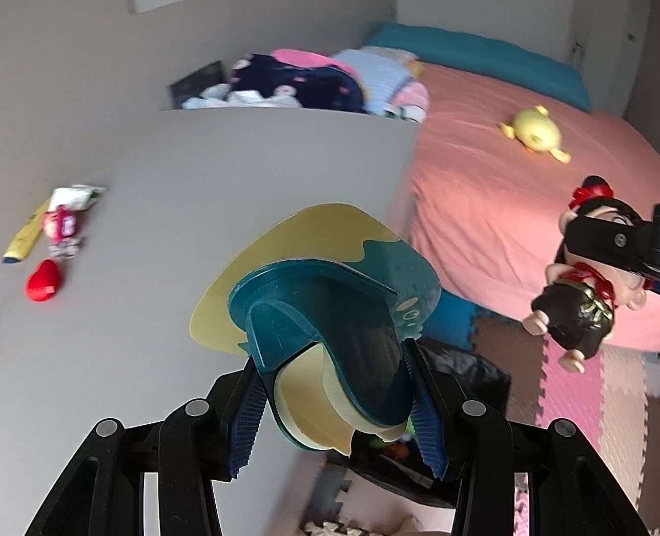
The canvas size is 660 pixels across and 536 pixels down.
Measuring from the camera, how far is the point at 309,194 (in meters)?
0.284

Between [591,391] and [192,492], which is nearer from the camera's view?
[192,492]

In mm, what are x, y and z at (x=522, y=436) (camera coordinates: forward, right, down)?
(62, 49, 43)

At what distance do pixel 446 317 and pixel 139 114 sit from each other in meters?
1.032

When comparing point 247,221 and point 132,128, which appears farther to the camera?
point 132,128

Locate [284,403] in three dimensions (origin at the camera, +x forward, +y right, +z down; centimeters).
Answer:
(9.2, -1.4, 4.2)

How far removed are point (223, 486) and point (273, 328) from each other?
116mm

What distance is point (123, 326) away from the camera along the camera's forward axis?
204 mm

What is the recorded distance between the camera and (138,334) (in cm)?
19.9

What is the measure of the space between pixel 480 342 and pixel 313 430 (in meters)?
0.997

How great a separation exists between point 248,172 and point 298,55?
51.0 cm

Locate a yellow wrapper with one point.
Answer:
(26, 238)

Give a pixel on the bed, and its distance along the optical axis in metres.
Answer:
[515,197], 0.704 metres

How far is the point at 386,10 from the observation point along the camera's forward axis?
1651mm

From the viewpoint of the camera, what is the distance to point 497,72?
4.429 feet

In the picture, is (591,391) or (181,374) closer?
(181,374)

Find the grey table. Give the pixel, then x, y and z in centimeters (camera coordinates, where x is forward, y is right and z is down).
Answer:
(233, 166), at (32.6, -10.6, -11.3)

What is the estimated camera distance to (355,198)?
276 millimetres

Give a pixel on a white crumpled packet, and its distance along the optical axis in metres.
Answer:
[75, 197], 0.294 metres

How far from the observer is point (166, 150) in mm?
376

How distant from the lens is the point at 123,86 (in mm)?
400
